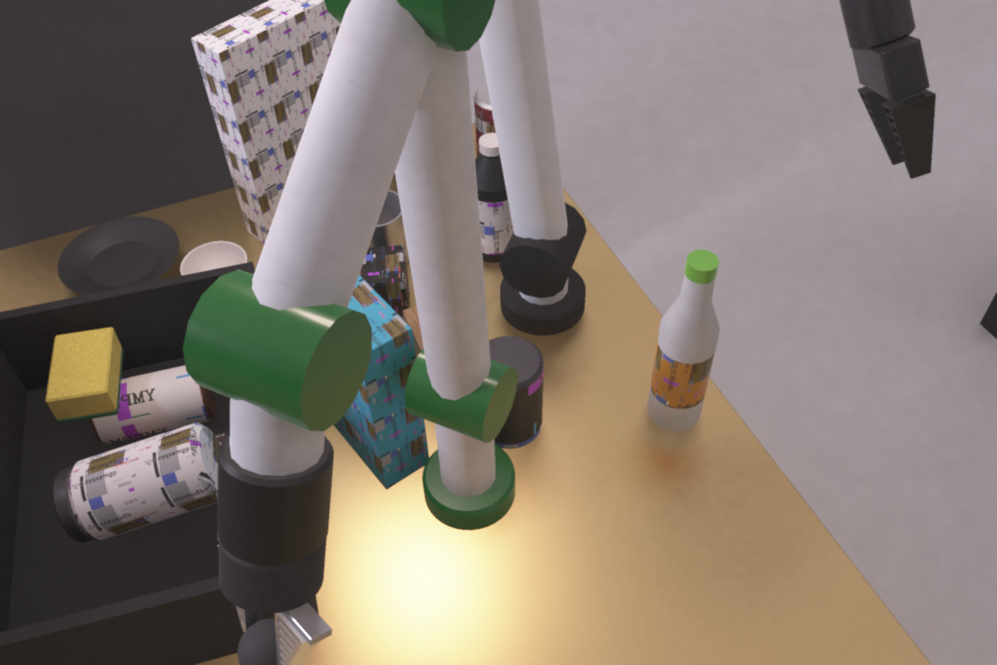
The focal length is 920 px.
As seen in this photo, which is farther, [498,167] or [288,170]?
[288,170]

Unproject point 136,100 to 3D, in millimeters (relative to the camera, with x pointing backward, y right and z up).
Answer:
(-1478, -580, 372)

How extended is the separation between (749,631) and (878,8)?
56.8 centimetres

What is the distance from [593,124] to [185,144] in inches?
60.40

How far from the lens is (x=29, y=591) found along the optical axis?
0.905 metres

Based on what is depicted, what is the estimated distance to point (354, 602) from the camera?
2.929 ft

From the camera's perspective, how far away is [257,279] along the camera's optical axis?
20.47 inches

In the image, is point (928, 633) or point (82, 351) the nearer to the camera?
point (82, 351)

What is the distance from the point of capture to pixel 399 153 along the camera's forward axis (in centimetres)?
53.6

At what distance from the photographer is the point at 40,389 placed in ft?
3.536

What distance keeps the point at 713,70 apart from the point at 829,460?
1.533m

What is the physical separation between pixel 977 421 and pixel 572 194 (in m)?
1.177

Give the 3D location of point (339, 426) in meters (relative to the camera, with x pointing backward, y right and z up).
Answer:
(-1.013, -0.174, -0.103)

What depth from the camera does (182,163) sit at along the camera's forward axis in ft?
5.206

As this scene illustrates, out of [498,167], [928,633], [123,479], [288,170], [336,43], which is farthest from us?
[928,633]

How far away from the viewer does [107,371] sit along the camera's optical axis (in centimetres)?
95.6

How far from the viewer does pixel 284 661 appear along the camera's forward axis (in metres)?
0.614
